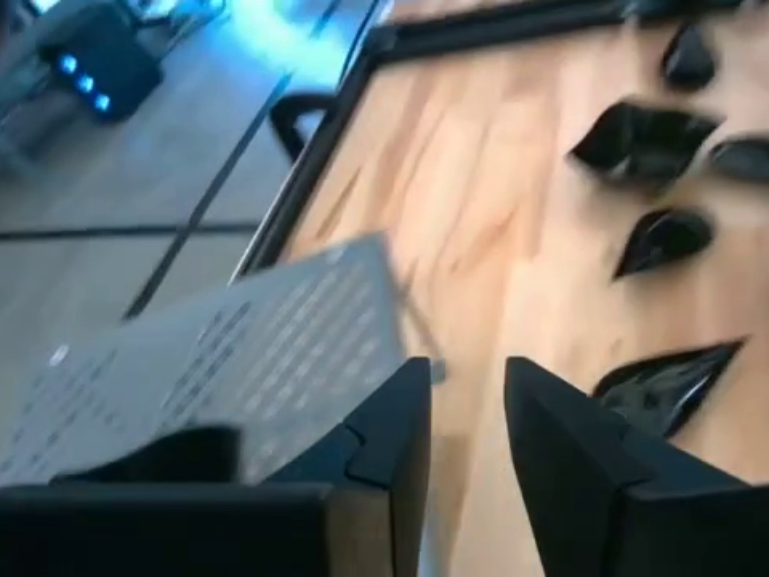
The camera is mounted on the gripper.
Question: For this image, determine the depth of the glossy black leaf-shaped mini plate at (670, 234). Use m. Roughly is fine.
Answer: About 0.36m

